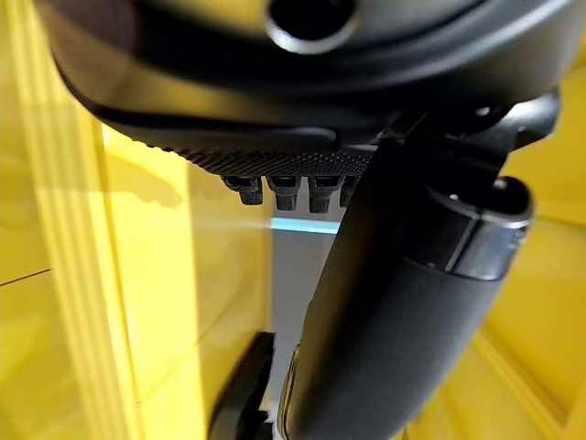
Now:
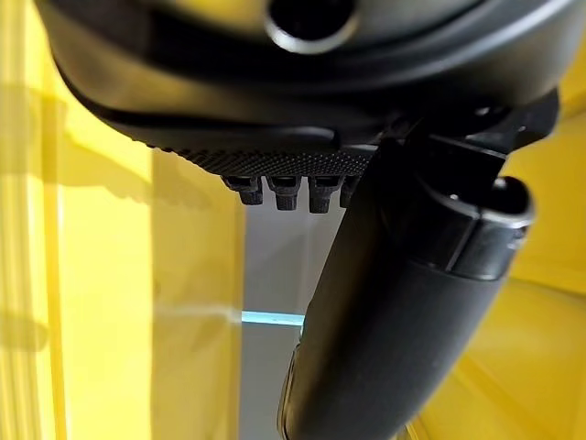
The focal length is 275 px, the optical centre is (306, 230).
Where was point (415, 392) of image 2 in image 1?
on the gripper
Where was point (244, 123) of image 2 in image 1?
on the gripper
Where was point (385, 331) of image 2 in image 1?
on the gripper
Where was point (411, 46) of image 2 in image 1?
on the gripper
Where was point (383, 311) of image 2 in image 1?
on the gripper
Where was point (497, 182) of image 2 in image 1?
on the gripper
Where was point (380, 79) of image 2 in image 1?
on the gripper
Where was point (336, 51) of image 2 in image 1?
on the gripper
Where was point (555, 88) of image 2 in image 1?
on the gripper
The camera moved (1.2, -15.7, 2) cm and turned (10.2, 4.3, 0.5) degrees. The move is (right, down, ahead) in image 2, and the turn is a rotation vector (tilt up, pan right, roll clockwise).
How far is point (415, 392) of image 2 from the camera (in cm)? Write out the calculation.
Match in image 1: it moves with the camera, so can't triangulate
Depth by eye: about 6.7 cm
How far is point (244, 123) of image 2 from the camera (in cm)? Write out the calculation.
Match in image 1: it moves with the camera, so can't triangulate
Depth by eye: about 5.8 cm
